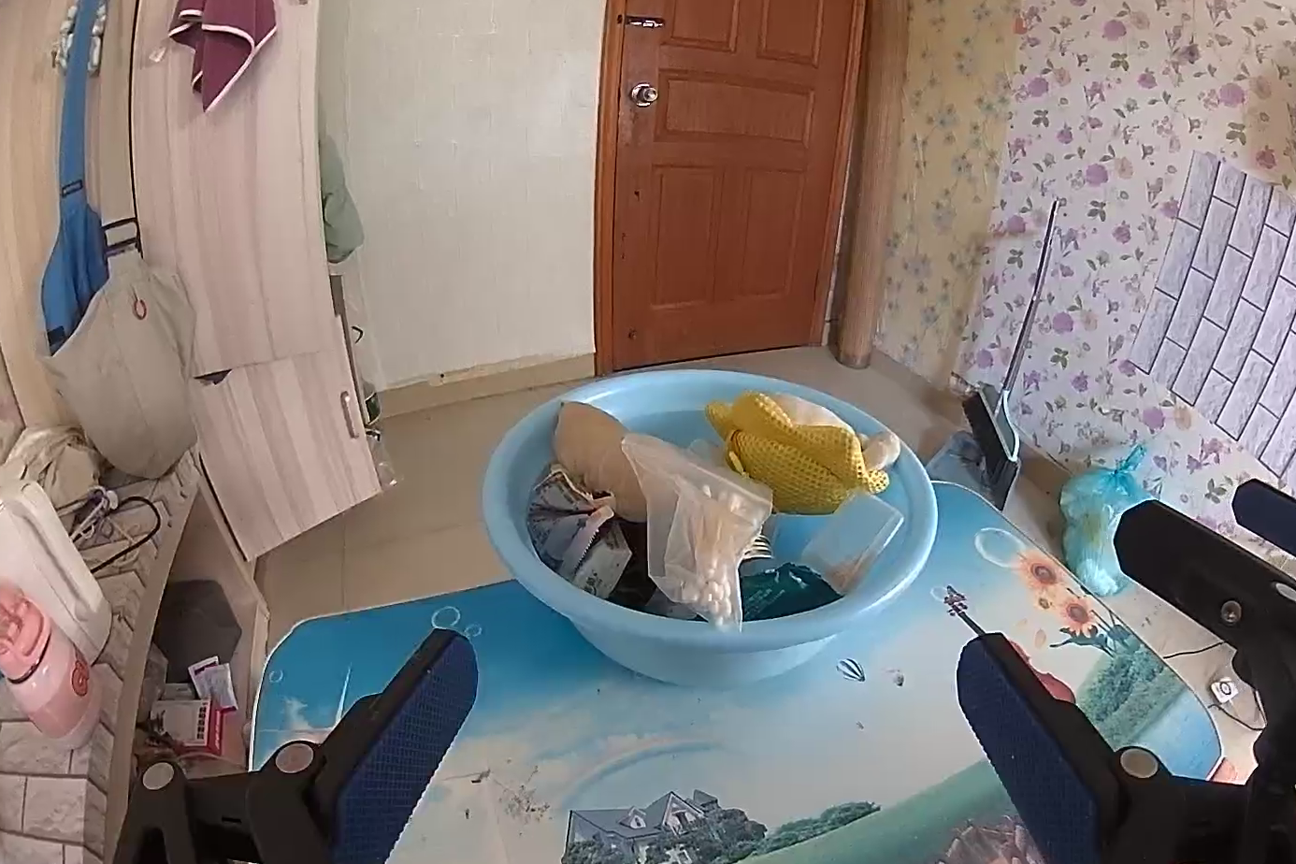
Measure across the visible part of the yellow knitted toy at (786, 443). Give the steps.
True span ≈ 7.7 cm
Edge pixels: (738, 397), (845, 500)
Span in pixels = √((845 - 738)² + (500 - 397)²) = 149 px
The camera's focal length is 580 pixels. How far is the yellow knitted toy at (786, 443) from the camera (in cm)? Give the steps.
Depth = focal length · true span / span in pixels = 580 · 7.7 / 149 = 30.0 cm
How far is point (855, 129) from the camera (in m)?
1.69
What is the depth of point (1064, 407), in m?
1.37
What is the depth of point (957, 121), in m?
1.41
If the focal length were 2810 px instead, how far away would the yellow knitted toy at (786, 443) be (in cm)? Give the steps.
Depth = focal length · true span / span in pixels = 2810 · 7.7 / 149 = 145.2 cm
